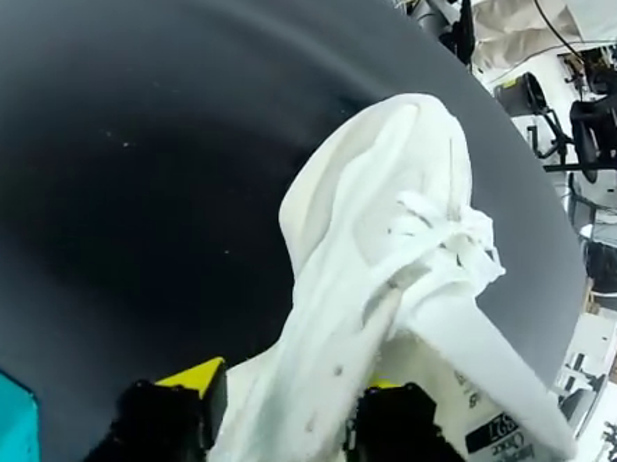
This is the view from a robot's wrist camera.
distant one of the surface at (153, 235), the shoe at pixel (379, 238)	The surface at (153, 235).
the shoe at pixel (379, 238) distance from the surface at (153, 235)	118 mm.
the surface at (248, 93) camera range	160 mm.
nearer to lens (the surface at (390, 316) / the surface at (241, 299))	The surface at (390, 316).
